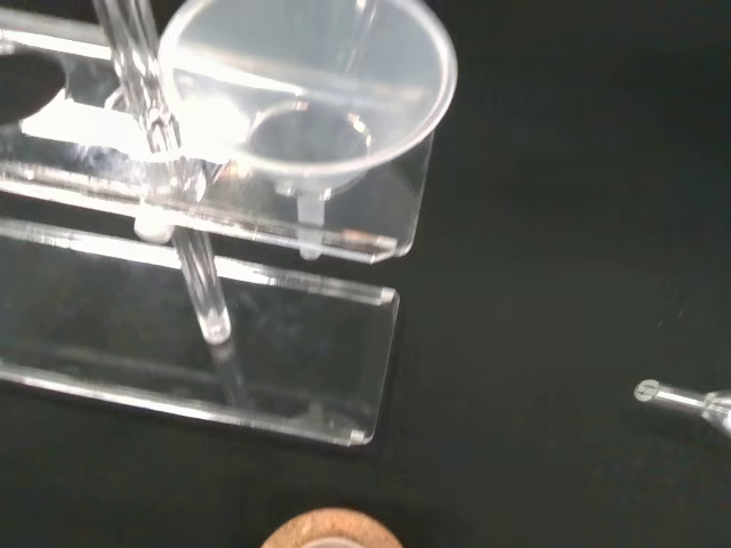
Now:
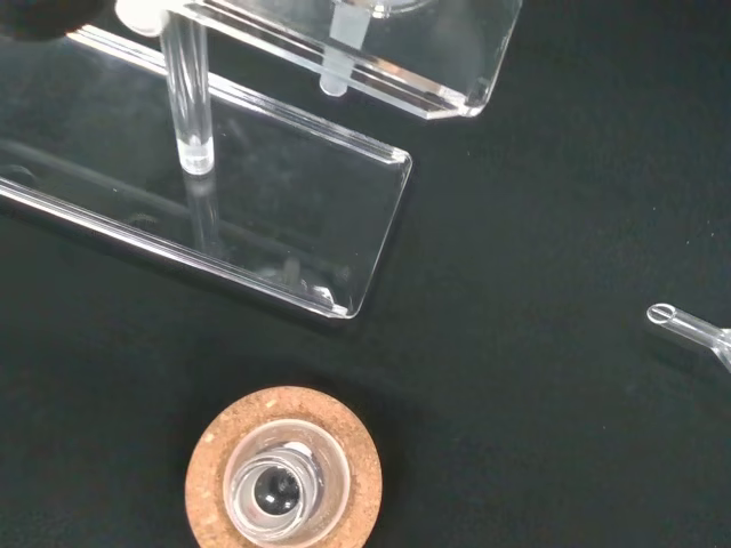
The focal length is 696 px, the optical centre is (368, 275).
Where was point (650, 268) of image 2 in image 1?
[627, 351]
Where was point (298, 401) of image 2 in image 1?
[330, 521]
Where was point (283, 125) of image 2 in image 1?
[284, 289]
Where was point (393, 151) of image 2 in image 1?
[382, 290]
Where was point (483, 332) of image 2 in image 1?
[489, 435]
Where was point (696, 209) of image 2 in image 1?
[656, 293]
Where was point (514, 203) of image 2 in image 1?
[494, 317]
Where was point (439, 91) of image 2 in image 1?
[376, 240]
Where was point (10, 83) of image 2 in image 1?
[56, 299]
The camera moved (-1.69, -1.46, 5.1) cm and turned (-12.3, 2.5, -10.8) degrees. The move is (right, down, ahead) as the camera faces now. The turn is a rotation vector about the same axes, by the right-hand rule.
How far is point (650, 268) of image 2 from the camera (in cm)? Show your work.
Same point in image 1: (627, 351)
Lens distortion: small
Corrected for the turn = (627, 351) rotated by (12.3, -2.5, 10.8) degrees = (587, 245)
Parallax in x = 587 - 650 = -63 px
Pixels from centre = 587 - 368 = 219 px
Depth = (focal length * move right - pixels from centre * move ahead) / parallax = (696 * (-1.69) - 219 * 5.1) / (-63) = (-1176.24 - 1116.9) / (-63) = -2293.14 / (-63) = 36.4 cm
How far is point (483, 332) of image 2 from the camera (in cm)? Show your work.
Same point in image 1: (489, 435)
Lens distortion: small
Corrected for the turn = (489, 435) rotated by (12.3, -2.5, 10.8) degrees = (438, 299)
Parallax in x = 438 - 483 = -45 px
Pixels from centre = 438 - 368 = 70 px
Depth = (focal length * move right - pixels from centre * move ahead) / parallax = (696 * (-1.69) - 70 * 5.1) / (-45) = (-1176.24 - 357) / (-45) = -1533.24 / (-45) = 34.1 cm
